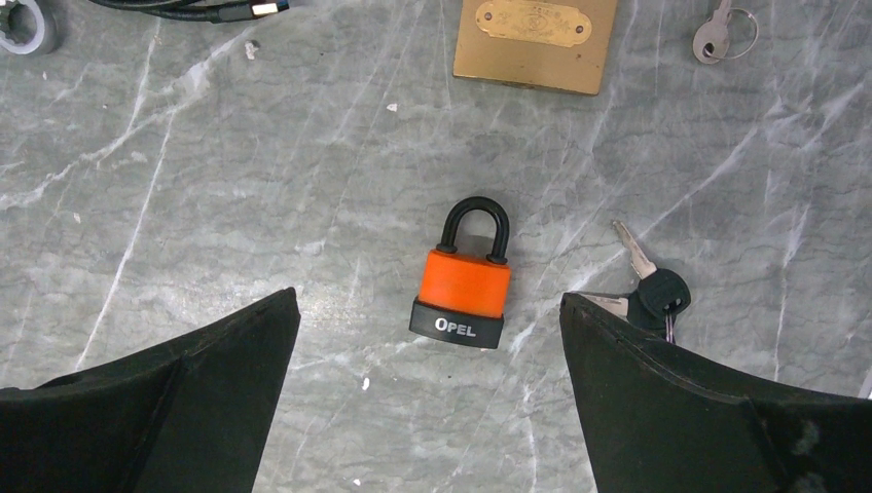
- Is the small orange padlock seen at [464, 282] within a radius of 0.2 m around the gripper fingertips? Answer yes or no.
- yes
